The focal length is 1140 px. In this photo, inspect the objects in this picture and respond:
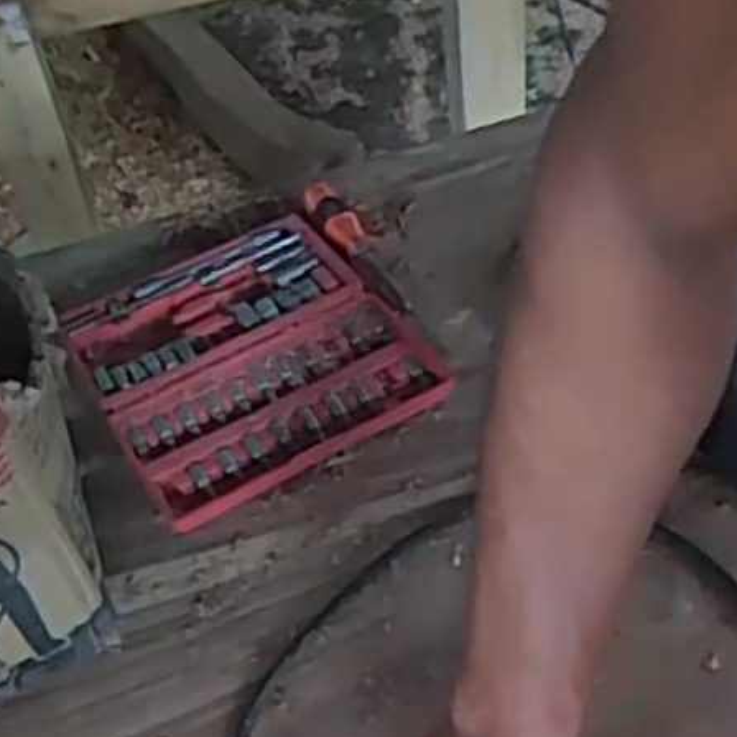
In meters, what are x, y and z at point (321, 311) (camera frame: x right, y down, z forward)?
(-0.038, -0.044, 0.903)

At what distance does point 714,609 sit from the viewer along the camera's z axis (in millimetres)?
696

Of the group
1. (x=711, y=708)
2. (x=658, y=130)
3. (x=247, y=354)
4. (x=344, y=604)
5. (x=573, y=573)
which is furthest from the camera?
(x=247, y=354)

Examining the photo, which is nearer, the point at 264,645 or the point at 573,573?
the point at 573,573

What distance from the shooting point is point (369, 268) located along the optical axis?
95.1 centimetres

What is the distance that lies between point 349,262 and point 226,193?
1394mm

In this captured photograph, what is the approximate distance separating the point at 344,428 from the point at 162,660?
21.0cm

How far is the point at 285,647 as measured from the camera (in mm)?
706

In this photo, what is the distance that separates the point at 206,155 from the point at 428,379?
1699 mm

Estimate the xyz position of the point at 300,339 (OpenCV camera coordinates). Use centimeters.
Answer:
(-5.4, -2.2, 88.6)

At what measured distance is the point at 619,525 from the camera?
45.0 centimetres

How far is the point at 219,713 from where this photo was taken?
0.679 metres

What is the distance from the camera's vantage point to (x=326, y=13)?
280.1 cm

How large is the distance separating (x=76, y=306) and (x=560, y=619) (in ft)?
1.967

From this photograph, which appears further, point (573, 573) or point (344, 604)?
point (344, 604)

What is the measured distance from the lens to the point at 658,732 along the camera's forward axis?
2.104ft

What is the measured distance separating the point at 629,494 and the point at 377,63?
2.316 meters

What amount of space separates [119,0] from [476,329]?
2.936 feet

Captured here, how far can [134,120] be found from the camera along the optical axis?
2.575 meters

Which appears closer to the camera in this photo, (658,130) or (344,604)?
(658,130)

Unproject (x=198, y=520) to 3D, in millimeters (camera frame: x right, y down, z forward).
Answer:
(-119, 106, 783)

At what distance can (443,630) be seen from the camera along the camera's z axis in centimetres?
71.0

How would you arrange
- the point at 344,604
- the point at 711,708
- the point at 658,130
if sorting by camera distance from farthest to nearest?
the point at 344,604
the point at 711,708
the point at 658,130
